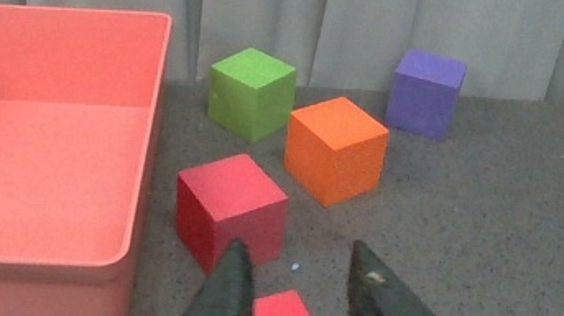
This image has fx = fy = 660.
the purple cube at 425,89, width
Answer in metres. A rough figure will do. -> 0.06 metres.
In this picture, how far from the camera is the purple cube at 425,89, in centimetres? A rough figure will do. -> 64 centimetres.
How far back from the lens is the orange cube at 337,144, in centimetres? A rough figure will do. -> 54 centimetres.
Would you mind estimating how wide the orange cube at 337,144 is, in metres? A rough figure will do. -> 0.10 metres.
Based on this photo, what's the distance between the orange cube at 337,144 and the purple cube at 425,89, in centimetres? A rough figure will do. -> 16 centimetres.
